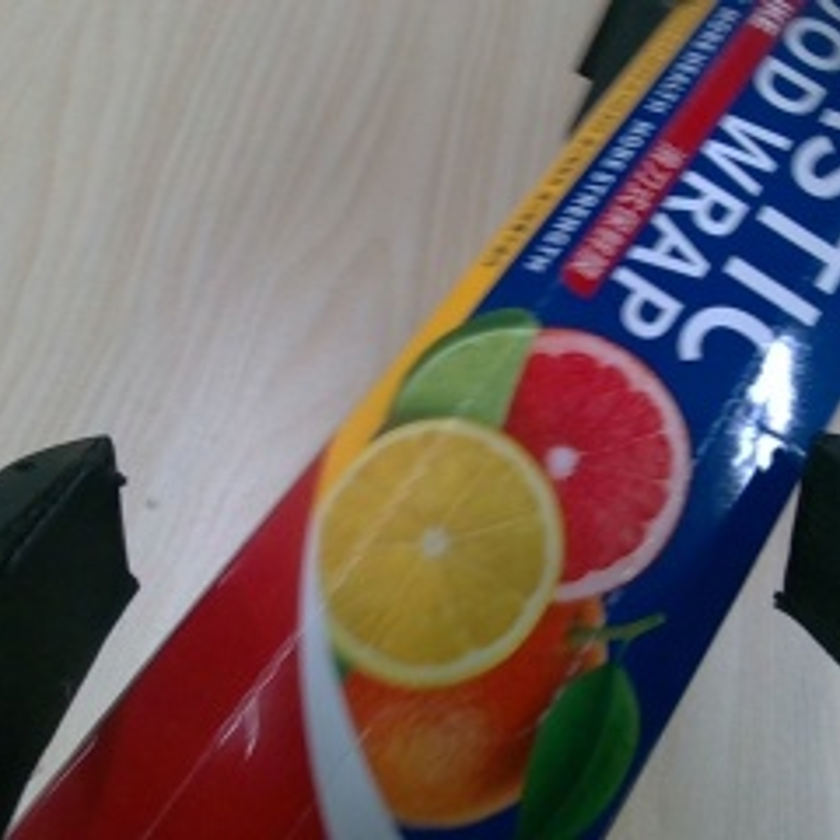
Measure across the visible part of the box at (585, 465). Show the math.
True span ~ 5.1 cm
Edge pixels: (420, 333), (737, 586)
Apparent span = sqrt((737 - 420)**2 + (586 - 333)**2) = 406 px
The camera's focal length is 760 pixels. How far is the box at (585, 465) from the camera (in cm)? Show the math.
Depth = focal length * true span / apparent span = 760 * 5.1 / 406 = 9.5 cm
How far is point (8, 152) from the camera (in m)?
0.26
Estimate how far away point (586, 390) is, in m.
0.10
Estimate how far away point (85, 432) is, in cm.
22.5
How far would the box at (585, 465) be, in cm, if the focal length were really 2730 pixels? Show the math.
Depth = focal length * true span / apparent span = 2730 * 5.1 / 406 = 34.3 cm
